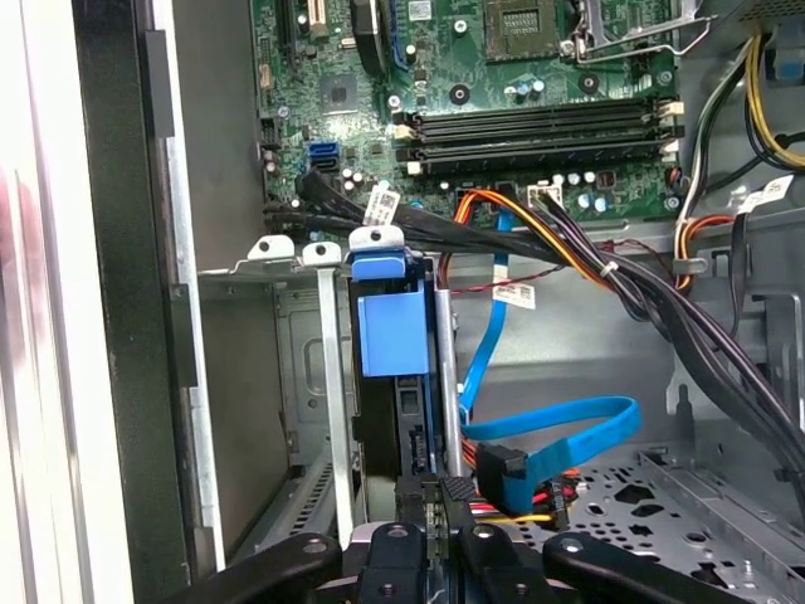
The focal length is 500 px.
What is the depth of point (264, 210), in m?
0.285
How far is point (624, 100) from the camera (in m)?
0.284
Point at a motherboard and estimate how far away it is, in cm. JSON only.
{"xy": [432, 100], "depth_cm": 29.6}
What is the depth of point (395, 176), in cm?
29.9
